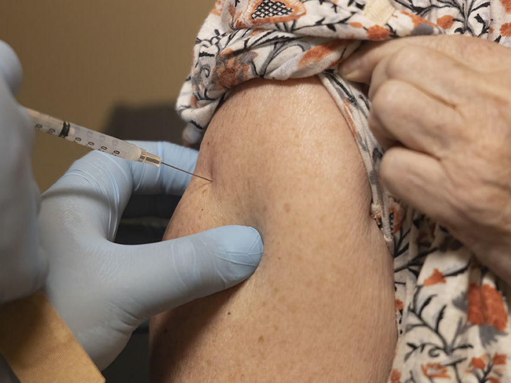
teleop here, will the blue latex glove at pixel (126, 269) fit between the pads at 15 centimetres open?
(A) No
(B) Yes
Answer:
B
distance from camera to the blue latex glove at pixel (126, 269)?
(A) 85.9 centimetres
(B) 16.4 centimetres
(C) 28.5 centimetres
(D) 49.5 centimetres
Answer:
B
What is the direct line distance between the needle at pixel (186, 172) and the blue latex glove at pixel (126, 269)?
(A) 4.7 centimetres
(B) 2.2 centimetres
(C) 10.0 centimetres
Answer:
A
